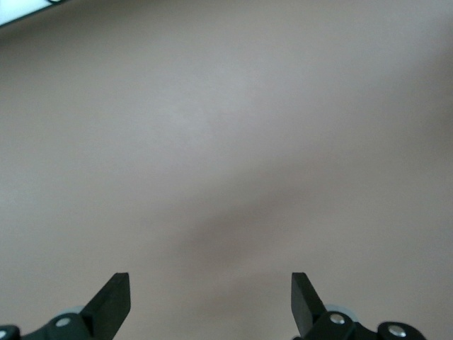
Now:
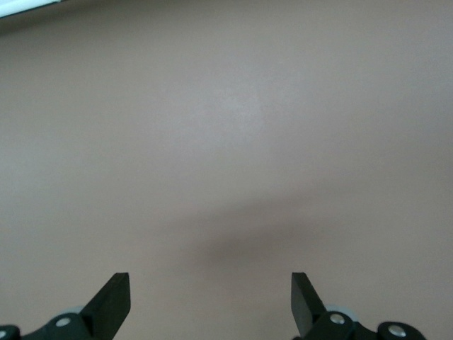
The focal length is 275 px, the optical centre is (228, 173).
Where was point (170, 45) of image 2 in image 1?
[103, 71]
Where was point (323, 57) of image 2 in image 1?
[258, 61]
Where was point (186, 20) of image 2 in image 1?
[115, 43]
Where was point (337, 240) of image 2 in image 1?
[300, 235]
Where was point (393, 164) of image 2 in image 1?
[341, 155]
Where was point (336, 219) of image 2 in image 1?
[296, 215]
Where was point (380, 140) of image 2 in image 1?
[325, 134]
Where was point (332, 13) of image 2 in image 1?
[259, 16]
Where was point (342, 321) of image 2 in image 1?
on the gripper
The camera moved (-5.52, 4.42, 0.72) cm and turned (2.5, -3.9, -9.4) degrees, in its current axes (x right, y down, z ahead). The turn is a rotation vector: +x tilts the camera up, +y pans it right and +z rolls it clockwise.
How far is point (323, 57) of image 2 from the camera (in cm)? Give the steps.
In image 1: (258, 61)
Lens distortion: small
With the camera's turn undone = (258, 61) rotated by (-2.5, 3.9, 9.4) degrees = (293, 81)
Parallax in x = 293 − 323 = -30 px
Pixels from centre = 293 − 228 = 65 px
Depth = (focal length × move right − pixels from centre × move ahead) ÷ parallax = (275 × (-5.52) − 65 × 0.72) ÷ (-30) = (-1518 − 46.8) ÷ (-30) = -1564.8 ÷ (-30) = 52.2 cm
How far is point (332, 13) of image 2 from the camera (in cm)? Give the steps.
In image 1: (259, 16)
Lens distortion: small
With the camera's turn undone = (259, 16) rotated by (-2.5, 3.9, 9.4) degrees = (301, 38)
Parallax in x = 301 − 332 = -31 px
Pixels from centre = 301 − 228 = 73 px
Depth = (focal length × move right − pixels from centre × move ahead) ÷ parallax = (275 × (-5.52) − 73 × 0.72) ÷ (-31) = (-1518 − 52.56) ÷ (-31) = -1570.56 ÷ (-31) = 50.7 cm
